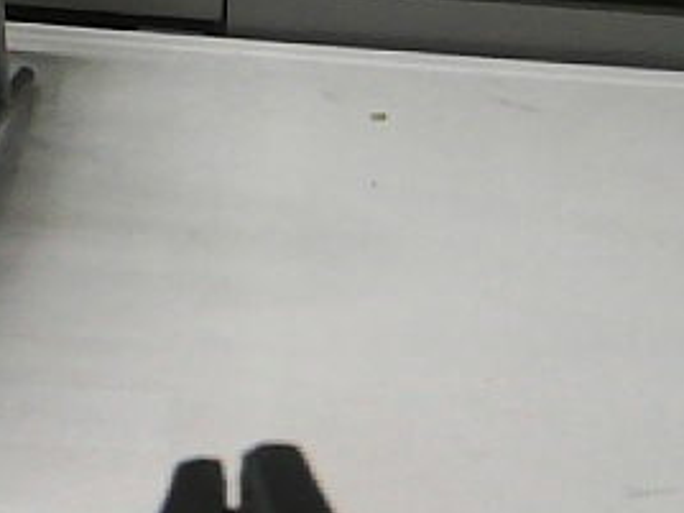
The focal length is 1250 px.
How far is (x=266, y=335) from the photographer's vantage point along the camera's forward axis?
0.450 meters

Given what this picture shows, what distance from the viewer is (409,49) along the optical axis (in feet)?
2.283

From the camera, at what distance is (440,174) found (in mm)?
573

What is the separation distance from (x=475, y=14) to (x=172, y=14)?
16.5 centimetres

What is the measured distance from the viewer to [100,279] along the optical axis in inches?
18.45

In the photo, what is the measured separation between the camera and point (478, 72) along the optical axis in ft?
2.228

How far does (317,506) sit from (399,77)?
57.4 centimetres

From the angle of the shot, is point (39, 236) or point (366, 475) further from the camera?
point (39, 236)

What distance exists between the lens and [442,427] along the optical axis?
41.6 centimetres

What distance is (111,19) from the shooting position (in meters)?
0.682

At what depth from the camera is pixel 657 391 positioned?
0.448m

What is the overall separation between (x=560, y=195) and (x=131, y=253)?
19.8cm

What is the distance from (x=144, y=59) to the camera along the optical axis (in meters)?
0.647

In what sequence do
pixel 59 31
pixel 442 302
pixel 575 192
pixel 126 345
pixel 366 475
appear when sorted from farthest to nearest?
1. pixel 59 31
2. pixel 575 192
3. pixel 442 302
4. pixel 126 345
5. pixel 366 475

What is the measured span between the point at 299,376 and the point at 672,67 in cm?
36.3

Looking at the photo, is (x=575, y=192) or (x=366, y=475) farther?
(x=575, y=192)

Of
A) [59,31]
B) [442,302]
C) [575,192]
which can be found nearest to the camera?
[442,302]

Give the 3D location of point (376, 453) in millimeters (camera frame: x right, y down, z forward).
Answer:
(11, 62, 403)

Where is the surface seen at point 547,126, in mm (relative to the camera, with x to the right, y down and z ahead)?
(101, -64, 630)

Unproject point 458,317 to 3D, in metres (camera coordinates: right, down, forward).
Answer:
(0.043, 0.023, 0.474)

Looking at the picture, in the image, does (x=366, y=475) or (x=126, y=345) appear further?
(x=126, y=345)

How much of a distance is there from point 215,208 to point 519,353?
0.145 metres

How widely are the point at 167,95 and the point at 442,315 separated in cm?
21.2
